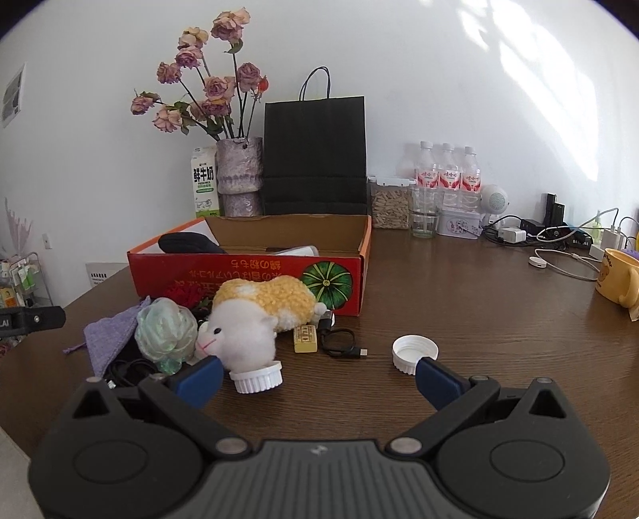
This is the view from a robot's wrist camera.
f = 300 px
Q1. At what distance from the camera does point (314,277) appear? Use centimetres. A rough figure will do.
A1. 32

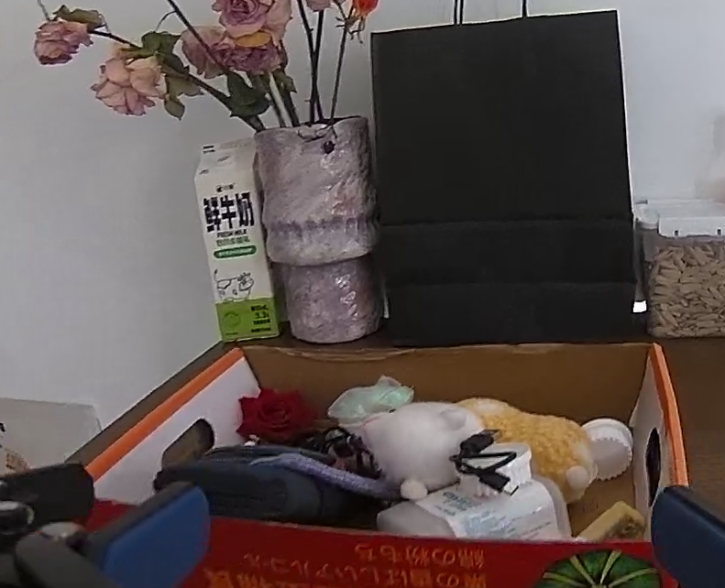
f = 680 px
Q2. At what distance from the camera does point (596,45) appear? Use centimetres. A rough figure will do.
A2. 57

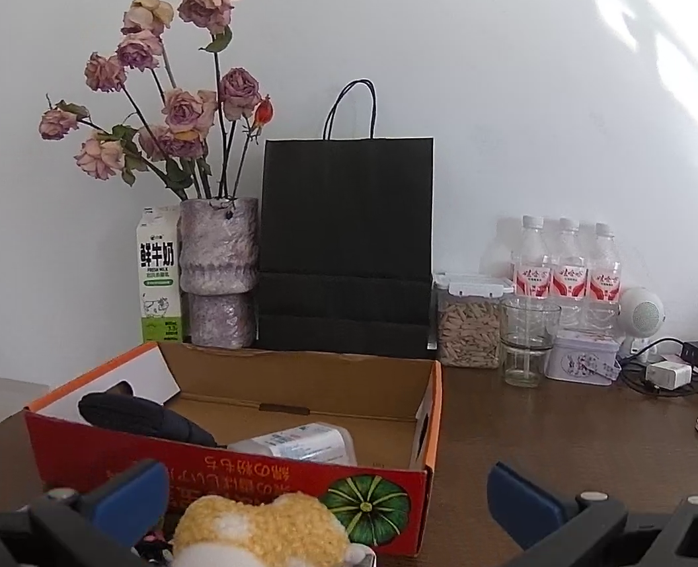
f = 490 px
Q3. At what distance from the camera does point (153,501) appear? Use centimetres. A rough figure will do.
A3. 11

